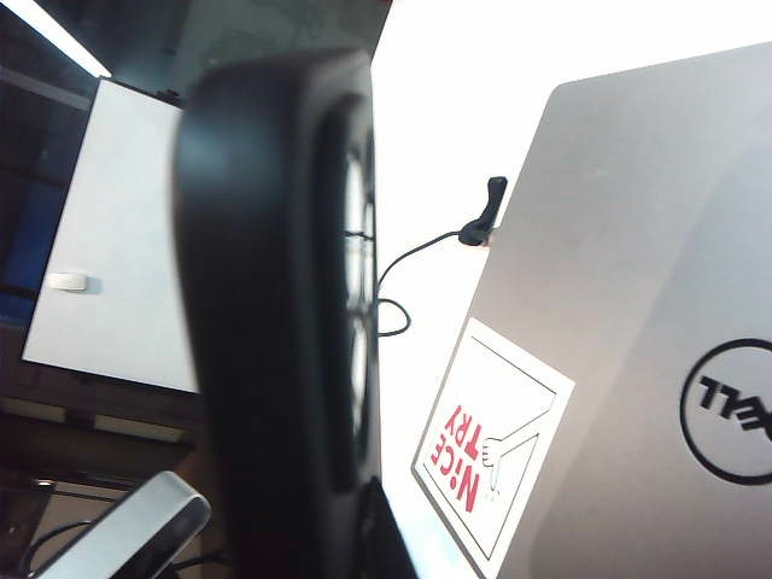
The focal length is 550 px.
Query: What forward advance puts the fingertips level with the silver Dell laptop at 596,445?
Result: approximately 8 centimetres
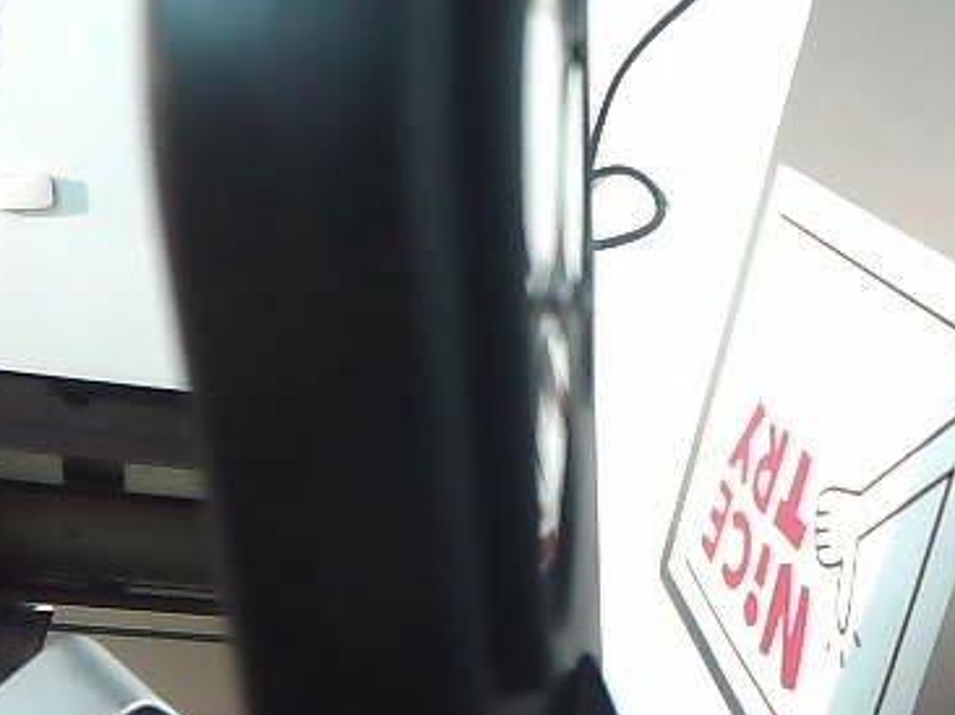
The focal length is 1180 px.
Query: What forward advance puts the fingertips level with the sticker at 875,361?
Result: approximately 9 centimetres
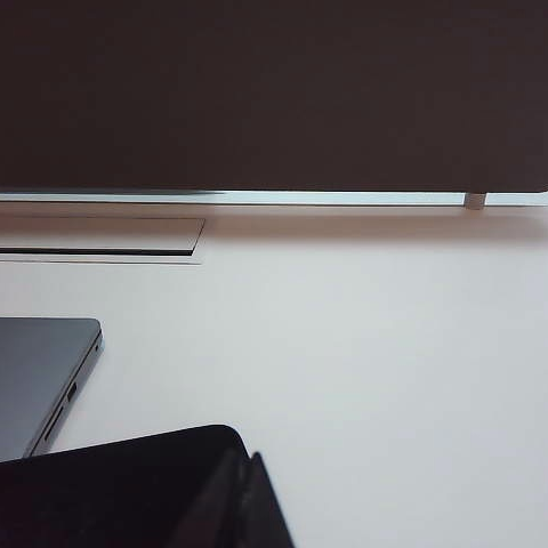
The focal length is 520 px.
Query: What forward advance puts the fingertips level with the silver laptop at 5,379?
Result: approximately 17 centimetres
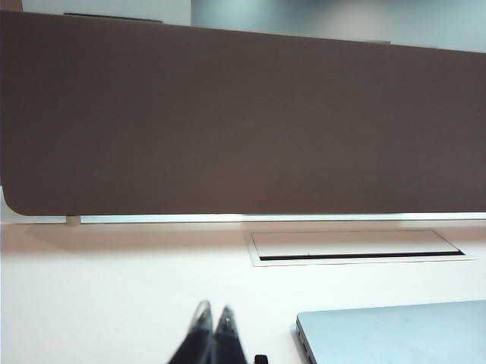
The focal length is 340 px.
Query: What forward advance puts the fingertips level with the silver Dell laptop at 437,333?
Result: approximately 20 centimetres
